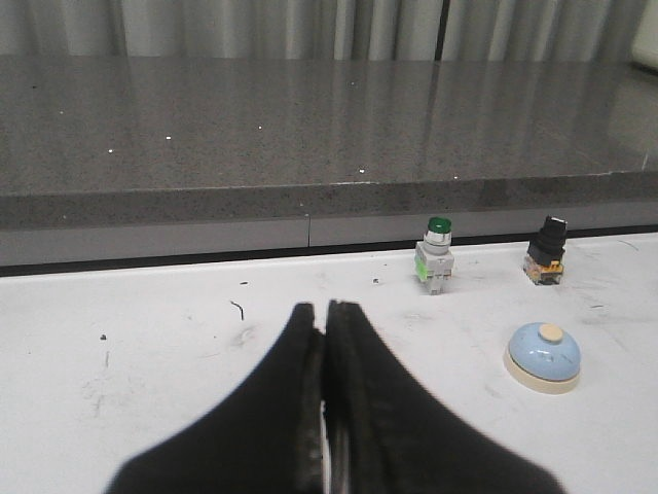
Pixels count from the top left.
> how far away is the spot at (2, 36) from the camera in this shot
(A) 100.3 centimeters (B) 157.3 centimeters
(A)
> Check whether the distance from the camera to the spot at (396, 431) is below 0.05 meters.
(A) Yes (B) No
(B)
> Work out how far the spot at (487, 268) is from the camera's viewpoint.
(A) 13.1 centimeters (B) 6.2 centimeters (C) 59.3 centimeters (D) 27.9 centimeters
(C)
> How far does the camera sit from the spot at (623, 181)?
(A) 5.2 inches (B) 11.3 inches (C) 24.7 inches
(C)
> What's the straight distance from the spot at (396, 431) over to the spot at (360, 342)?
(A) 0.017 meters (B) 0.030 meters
(B)
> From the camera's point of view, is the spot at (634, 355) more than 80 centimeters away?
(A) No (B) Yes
(A)
